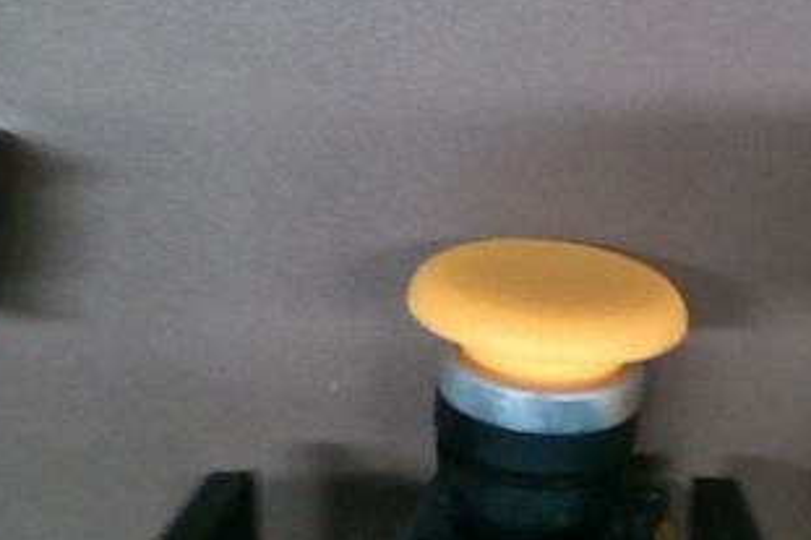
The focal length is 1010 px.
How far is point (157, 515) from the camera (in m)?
0.175
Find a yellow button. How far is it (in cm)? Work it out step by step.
Location: (546, 314)
Edge pixels: (410, 306), (685, 324)
Apparent size = √((685 - 410)² + (324 - 306)²) = 276 px
True size ≈ 3.8 cm
Depth = focal length · true size / apparent size = 1010 · 3.8 / 276 = 13.9 cm
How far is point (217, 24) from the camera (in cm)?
16.3
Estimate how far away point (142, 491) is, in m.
0.174
